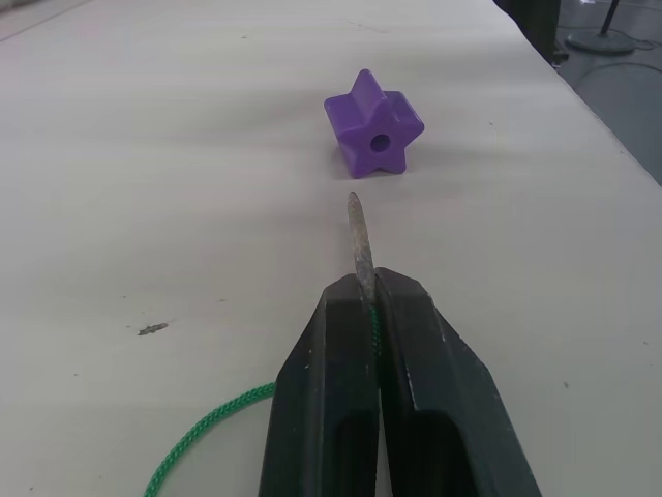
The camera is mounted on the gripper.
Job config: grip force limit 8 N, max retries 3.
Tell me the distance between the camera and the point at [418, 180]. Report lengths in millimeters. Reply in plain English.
Around 162 mm.
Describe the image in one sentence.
A dark two-jaw gripper holds a green cord with a stiff greyish tip, pointing toward a purple star-shaped bead with a hole on a white surface.
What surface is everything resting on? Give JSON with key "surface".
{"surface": "white tabletop with a few dark marks"}
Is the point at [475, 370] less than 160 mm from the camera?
Yes.
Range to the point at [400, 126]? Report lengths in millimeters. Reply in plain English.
It's about 146 mm away.
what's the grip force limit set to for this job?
The grip force limit is 8 N.
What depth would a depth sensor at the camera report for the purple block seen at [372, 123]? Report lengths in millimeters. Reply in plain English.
144 mm.
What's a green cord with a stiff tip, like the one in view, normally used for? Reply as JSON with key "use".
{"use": "threading through holes, such as lacing or stringing beads"}
